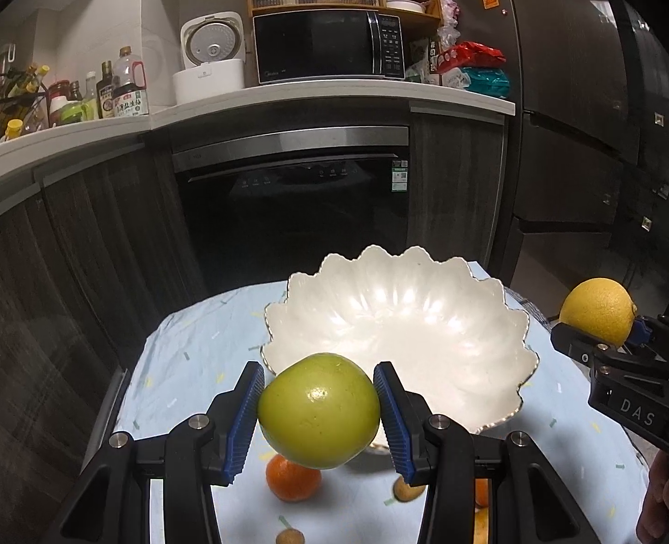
In this picture, how far from the camera is the green apple located at (319, 412) (centimetres)? 8 centimeters
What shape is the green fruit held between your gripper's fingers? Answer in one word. Round
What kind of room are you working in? I'm working in a kitchen with dark cabinets and a pale countertop.
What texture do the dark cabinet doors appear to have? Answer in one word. Woodgrain
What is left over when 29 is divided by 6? A remainder of 5
